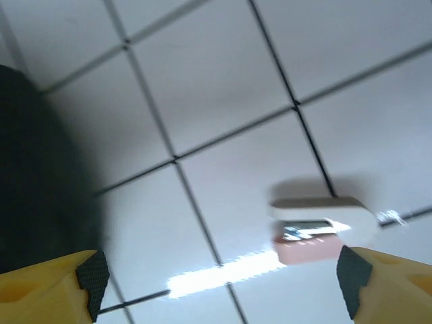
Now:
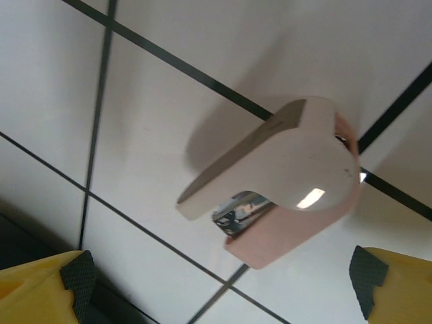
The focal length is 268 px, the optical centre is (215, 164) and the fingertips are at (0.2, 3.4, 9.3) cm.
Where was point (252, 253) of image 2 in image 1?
[293, 254]
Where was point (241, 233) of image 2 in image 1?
[296, 241]
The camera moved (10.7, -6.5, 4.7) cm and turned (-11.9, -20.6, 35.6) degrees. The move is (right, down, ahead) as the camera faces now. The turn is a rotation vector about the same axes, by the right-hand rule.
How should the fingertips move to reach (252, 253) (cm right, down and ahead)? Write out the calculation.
In image 1: (293, 254)
Lens distortion: small
With the camera's turn undone = (293, 254) rotated by (11.9, 20.6, -35.6) degrees = (436, 105)
Disparity in x = 436 − 252 = 184 px
Pixels from centre = 436 − 215 = 221 px
Depth = (focal length × move right − pixels from centre × move ahead) / disparity = (268 × 10.7 − 221 × 4.7) / 184 = (2867.6 − 1038.7) / 184 = 1828.9 / 184 = 9.9 cm
Right of the camera = (x − centre x) × depth / focal length = (252 − 215) × 9.9 / 268 = 1.4 cm
Down from the camera = (y − centre y) × depth / focal length = (253 − 164) × 9.9 / 268 = 3.3 cm
From the fingertips = (right, down, depth) − fingertips = (1.4, 3.3, 9.9) − (0.2, 3.4, 9.3) = (1.2, -0.1, 0.6) cm
Is that point where the fingertips would close? maybe
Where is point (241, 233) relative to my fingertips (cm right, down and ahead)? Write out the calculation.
In image 1: (296, 241)
Lens distortion: small
With the camera's turn undone = (296, 241) rotated by (11.9, 20.6, -35.6) degrees = (432, 90)
Disparity in x = 432 − 241 = 191 px
Pixels from centre = 432 − 215 = 217 px
Depth = (focal length × move right − pixels from centre × move ahead) / disparity = (268 × 10.7 − 217 × 4.7) / 191 = (2867.6 − 1019.9) / 191 = 1847.7 / 191 = 9.7 cm
Right of the camera = (x − centre x) × depth / focal length = (241 − 215) × 9.7 / 268 = 0.9 cm
Down from the camera = (y − centre y) × depth / focal length = (233 − 164) × 9.7 / 268 = 2.5 cm
From the fingertips = (right, down, depth) − fingertips = (0.9, 2.5, 9.7) − (0.2, 3.4, 9.3) = (0.7, -0.9, 0.4) cm
Is that point where the fingertips would close? maybe
